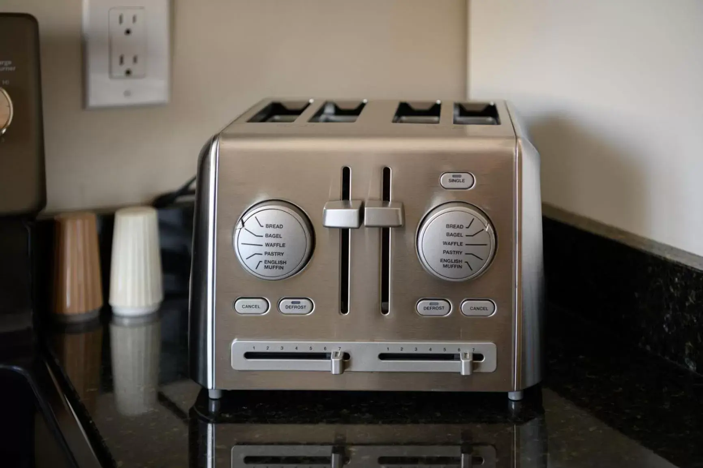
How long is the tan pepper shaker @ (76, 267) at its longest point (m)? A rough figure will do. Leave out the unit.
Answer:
0.10
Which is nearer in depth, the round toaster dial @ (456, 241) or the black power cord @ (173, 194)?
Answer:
round toaster dial
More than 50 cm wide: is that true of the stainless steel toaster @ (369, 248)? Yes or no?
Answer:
No
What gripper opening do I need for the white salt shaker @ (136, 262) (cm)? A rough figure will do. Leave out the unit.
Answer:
5
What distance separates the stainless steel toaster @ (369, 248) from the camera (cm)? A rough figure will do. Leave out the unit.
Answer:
101
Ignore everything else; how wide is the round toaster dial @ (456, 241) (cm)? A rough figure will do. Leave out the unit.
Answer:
6
